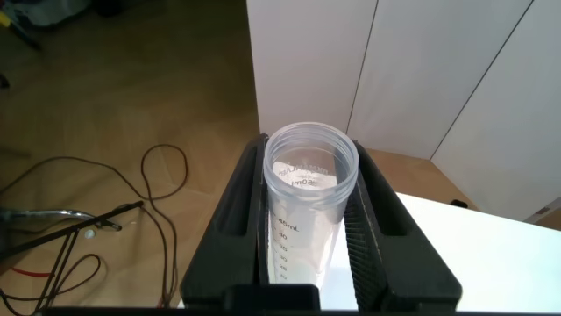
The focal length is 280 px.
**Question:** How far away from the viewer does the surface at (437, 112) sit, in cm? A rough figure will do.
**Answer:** 109 centimetres

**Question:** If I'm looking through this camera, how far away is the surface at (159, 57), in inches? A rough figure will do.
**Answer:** 76 inches

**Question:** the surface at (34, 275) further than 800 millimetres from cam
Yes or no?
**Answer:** yes

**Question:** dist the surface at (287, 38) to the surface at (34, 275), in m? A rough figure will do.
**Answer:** 1.26 metres

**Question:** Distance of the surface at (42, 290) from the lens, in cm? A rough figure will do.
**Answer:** 103 centimetres

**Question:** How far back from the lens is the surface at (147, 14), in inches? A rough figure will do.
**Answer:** 90 inches

